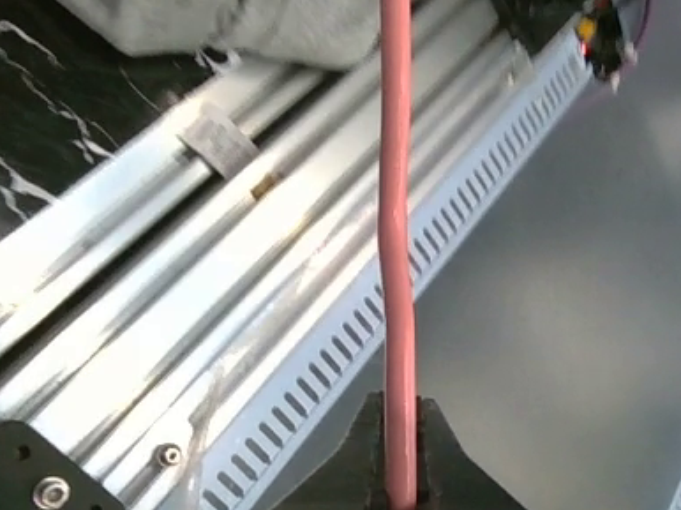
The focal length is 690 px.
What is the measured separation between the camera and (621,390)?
54.6 cm

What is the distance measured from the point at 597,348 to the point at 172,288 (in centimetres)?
34.7

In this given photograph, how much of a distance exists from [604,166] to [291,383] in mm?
345

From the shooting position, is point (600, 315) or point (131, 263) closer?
point (131, 263)

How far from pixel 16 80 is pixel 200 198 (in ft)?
0.31

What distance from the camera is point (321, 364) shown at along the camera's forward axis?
0.39 m

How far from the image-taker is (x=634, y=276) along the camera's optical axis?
574 mm

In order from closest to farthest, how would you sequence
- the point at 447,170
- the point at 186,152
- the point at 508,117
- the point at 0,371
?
the point at 0,371 → the point at 186,152 → the point at 447,170 → the point at 508,117

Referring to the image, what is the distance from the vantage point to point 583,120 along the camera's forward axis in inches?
21.93

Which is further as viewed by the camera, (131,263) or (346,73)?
(346,73)

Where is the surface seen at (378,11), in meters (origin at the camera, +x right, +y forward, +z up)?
(0.024, 0.428, 0.145)

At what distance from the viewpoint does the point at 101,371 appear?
32.2 centimetres

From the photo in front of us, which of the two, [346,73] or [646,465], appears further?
[646,465]

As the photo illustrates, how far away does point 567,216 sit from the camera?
0.53 m

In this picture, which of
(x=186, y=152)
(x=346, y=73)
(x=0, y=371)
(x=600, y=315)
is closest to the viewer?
(x=0, y=371)

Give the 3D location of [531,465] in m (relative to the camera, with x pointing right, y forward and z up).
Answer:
(0.138, 0.472, -0.151)

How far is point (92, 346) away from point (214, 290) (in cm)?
6.5

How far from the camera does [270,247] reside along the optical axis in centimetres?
38.0

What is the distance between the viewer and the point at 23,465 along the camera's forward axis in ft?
0.98

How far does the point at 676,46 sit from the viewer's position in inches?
25.99

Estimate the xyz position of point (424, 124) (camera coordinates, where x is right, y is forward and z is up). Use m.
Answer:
(0.056, 0.456, 0.085)

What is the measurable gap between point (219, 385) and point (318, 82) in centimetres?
18.6

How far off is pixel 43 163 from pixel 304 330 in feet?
0.49
